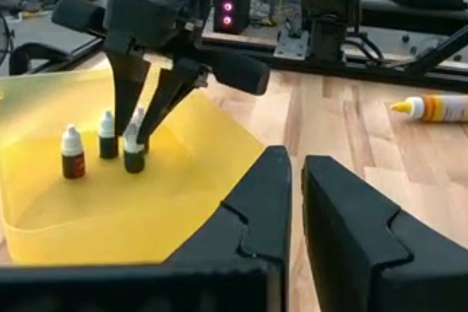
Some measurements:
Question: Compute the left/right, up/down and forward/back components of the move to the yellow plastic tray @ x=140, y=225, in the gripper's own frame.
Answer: Left 88 mm / down 133 mm / forward 160 mm

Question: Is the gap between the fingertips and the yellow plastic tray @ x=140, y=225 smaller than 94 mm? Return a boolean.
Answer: False

